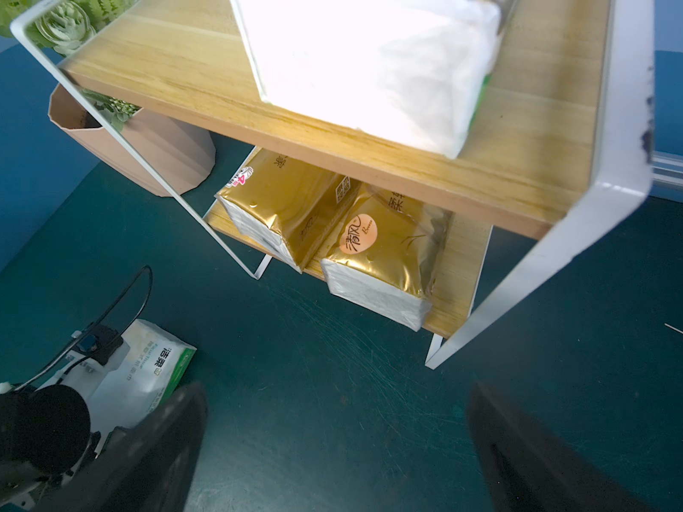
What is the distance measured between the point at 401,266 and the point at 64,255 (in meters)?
0.640

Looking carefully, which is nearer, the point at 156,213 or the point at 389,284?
the point at 389,284

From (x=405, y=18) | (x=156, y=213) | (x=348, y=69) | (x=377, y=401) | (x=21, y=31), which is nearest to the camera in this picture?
(x=405, y=18)

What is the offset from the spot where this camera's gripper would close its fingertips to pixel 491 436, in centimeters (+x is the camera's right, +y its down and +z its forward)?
(4.6, 0.2, -1.0)

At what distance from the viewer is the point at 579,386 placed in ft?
1.231

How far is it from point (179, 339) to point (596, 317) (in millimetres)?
584

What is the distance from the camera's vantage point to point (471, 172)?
0.112 meters

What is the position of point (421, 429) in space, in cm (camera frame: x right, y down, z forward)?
(9.8, 20.0, 36.9)

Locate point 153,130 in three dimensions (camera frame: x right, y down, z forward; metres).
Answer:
(-0.274, -0.171, 0.401)

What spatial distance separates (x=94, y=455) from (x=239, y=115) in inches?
13.25

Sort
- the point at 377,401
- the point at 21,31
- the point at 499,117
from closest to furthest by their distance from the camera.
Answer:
1. the point at 499,117
2. the point at 21,31
3. the point at 377,401

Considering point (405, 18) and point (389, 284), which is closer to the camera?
point (405, 18)

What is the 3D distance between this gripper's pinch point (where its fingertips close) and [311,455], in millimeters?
327

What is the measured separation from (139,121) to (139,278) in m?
0.243

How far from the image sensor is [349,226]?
218mm

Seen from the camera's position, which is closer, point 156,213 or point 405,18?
point 405,18

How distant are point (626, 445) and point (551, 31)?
42.9cm

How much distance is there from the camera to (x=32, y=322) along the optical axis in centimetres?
46.6

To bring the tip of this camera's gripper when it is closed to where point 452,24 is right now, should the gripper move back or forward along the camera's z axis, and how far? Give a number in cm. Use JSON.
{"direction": "back", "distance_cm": 2.2}

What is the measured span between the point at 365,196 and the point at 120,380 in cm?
38.9

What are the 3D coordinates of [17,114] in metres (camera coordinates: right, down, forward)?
(-0.557, -0.226, 0.463)

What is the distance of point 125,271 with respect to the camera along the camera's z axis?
49.3 centimetres

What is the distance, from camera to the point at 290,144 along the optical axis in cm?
13.0

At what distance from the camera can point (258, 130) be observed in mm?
133

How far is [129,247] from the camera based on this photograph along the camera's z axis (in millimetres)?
514

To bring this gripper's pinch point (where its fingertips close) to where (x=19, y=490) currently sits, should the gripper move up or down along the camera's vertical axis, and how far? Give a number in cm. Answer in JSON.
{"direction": "down", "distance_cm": 9.9}

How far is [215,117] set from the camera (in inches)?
5.47
